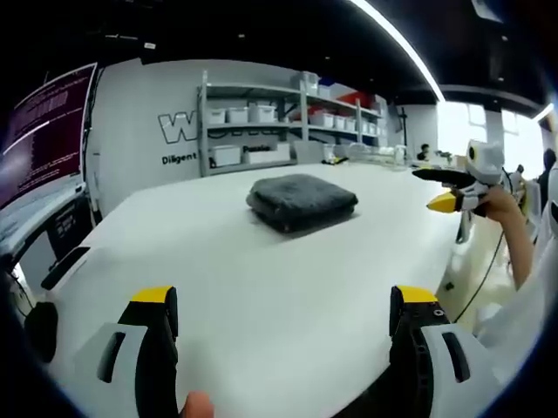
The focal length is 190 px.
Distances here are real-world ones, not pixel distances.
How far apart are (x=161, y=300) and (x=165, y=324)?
0.02m

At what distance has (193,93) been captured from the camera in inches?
85.46

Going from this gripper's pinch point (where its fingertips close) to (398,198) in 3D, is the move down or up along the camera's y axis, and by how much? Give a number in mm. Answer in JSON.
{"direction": "up", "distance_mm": 81}

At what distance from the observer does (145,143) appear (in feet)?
6.41

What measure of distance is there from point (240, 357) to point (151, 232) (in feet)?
1.10

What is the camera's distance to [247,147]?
2.90 m

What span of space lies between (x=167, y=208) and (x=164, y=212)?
3.3 centimetres

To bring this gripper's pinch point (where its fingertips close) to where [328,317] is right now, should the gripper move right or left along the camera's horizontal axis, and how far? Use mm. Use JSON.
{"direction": "right", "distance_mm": 42}

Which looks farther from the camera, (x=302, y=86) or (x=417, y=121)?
(x=417, y=121)

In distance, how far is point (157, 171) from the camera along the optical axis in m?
2.19

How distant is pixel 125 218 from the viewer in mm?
410

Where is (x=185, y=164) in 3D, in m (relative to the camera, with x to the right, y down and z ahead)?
(-1.450, -0.671, 2.415)

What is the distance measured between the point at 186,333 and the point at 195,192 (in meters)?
0.65

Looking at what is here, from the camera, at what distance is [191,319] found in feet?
0.44

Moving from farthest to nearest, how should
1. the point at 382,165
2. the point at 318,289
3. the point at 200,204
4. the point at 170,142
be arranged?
the point at 170,142 > the point at 382,165 > the point at 200,204 > the point at 318,289

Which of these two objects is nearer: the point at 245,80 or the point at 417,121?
the point at 245,80

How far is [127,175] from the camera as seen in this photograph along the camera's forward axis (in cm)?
188.0

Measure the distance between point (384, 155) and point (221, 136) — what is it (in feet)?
7.74

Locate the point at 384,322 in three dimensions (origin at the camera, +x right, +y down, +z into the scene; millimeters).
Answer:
(87, 97, 120)

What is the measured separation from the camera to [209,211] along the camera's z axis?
0.43 meters

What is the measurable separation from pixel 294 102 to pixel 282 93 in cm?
66.2

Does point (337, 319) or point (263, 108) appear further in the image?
point (263, 108)

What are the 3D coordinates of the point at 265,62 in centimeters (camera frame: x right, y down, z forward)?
(-32.6, -270.5, 260.0)

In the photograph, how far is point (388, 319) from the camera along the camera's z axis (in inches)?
4.79

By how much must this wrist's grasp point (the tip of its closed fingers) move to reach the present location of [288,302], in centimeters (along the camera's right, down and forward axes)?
(0.7, 3.7, 3.5)

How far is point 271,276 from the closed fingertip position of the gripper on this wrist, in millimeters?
79

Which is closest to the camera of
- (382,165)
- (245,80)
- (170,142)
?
(382,165)
